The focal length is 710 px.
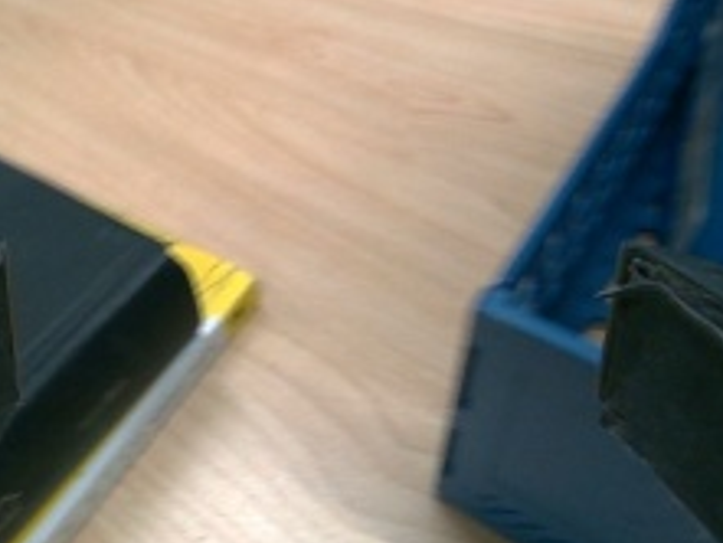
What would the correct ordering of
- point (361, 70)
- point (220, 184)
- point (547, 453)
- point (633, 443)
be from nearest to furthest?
point (633, 443) < point (547, 453) < point (220, 184) < point (361, 70)

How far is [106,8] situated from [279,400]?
0.921 ft

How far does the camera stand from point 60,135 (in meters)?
0.316

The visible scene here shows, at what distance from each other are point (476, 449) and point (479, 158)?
153 millimetres

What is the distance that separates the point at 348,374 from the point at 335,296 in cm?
3.2

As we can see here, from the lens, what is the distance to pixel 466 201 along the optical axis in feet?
0.946

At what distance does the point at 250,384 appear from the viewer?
234 millimetres

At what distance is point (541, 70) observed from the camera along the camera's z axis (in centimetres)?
34.4

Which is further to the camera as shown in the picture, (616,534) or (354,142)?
(354,142)

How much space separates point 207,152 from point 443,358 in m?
0.141

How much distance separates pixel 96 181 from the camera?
11.62 inches

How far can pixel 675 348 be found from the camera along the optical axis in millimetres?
87

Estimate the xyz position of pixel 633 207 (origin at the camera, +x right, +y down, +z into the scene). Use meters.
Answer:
(0.096, -0.024, 0.273)

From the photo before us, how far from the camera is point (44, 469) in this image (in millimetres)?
176

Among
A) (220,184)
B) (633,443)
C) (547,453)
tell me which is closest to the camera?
(633,443)

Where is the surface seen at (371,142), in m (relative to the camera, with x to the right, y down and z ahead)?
(0.003, -0.057, 0.312)

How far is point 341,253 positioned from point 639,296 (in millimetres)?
183

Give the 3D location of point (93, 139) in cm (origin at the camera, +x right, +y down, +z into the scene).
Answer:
(-12.5, -6.2, 31.3)

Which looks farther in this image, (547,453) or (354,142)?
(354,142)

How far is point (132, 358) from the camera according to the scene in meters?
0.193

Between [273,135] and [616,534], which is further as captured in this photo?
[273,135]

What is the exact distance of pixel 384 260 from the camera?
0.269 metres

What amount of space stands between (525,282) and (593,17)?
25.9 centimetres
